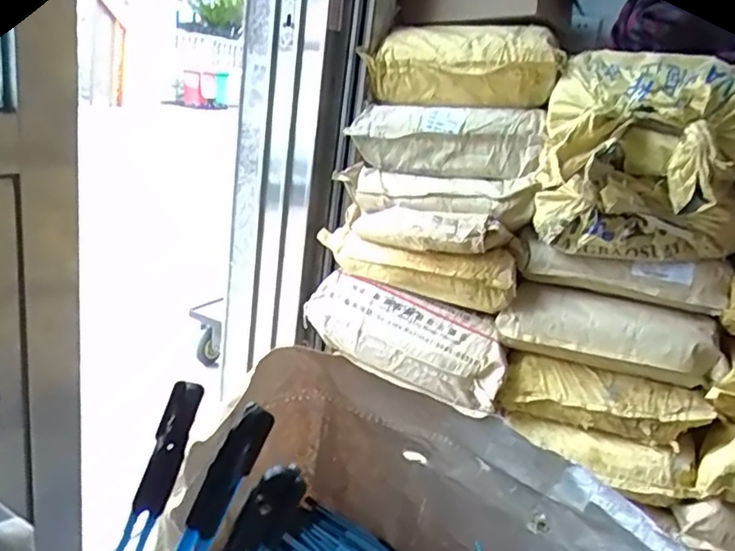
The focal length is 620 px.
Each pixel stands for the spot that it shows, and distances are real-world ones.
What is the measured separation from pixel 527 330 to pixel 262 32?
83.3 centimetres

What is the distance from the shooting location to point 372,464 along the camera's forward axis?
66.3 centimetres

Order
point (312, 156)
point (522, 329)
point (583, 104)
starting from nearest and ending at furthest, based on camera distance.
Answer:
point (583, 104) < point (522, 329) < point (312, 156)

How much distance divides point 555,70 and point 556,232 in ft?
0.97

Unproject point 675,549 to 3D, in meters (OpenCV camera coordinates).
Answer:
(0.236, 0.210, 0.473)

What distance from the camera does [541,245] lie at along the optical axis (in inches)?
47.67

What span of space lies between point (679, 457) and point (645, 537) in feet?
2.56

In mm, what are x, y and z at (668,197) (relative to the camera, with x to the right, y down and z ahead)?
(509, -132, 1042)

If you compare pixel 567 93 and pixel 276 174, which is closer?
pixel 567 93

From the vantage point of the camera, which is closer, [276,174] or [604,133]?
[604,133]

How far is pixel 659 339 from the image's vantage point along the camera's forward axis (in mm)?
1165

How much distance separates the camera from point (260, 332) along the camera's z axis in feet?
4.93

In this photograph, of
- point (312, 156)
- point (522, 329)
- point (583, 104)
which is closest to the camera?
point (583, 104)

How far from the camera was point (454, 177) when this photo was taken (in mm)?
1266

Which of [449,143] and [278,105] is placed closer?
[449,143]

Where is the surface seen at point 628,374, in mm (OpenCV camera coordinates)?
(499, 189, 1178)

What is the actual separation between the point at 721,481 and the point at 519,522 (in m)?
0.72

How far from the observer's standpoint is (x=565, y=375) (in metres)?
1.24

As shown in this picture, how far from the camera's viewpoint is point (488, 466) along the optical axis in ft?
1.96

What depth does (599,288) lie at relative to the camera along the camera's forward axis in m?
1.21

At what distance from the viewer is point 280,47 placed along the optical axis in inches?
51.26

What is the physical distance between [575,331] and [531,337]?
86 mm

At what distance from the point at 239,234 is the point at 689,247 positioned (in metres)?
0.99
